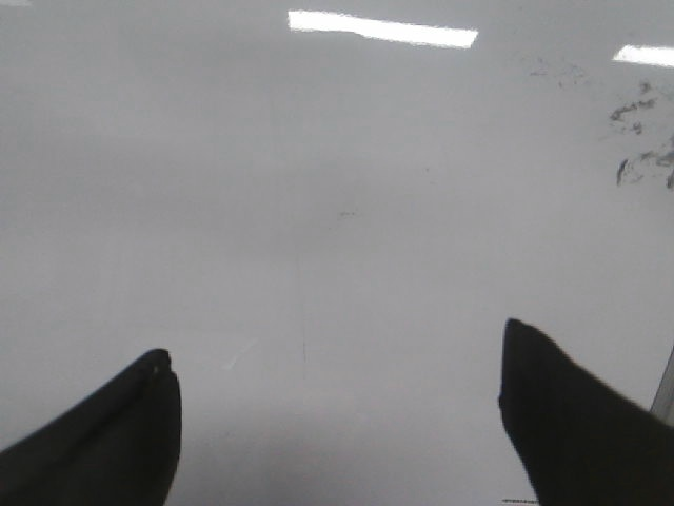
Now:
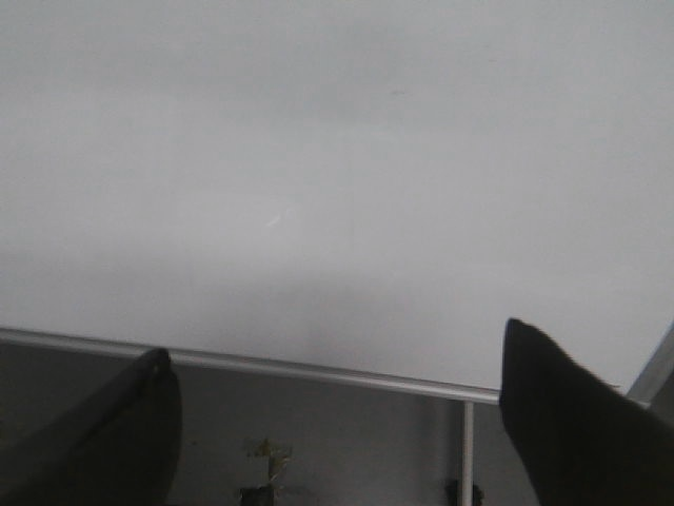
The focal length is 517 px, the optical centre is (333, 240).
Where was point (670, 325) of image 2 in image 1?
hidden
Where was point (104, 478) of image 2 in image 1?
on the gripper
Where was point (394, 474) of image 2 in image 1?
out of view
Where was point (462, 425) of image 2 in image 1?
out of view
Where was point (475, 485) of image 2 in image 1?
out of view
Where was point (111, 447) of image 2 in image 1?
on the gripper
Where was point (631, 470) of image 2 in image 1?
on the gripper
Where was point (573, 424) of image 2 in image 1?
on the gripper
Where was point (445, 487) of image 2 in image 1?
out of view
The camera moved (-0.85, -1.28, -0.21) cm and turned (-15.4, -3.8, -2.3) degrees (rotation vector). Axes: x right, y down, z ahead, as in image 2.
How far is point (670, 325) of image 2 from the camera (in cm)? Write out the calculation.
Match in image 1: hidden, so can't triangulate
Depth ≈ 37.4 cm
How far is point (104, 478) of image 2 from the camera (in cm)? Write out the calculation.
Match in image 1: it moves with the camera, so can't triangulate
Depth ≈ 8.1 cm
